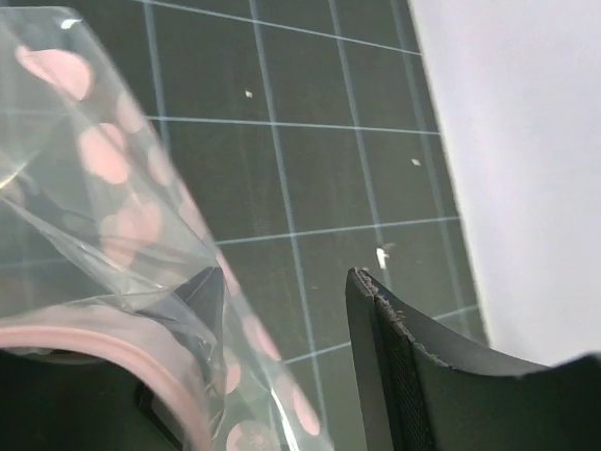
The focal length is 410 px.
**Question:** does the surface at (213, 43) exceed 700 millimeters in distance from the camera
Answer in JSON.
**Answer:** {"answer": false}

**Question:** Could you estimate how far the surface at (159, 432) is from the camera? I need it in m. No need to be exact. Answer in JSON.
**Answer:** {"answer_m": 0.08}

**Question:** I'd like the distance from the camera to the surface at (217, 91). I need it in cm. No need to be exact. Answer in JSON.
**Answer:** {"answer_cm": 37}

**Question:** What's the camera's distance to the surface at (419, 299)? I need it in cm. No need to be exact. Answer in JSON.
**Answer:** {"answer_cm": 44}

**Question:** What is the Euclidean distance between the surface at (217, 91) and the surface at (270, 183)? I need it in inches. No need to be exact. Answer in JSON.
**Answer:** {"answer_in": 4}

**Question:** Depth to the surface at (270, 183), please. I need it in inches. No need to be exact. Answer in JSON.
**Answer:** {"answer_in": 15}

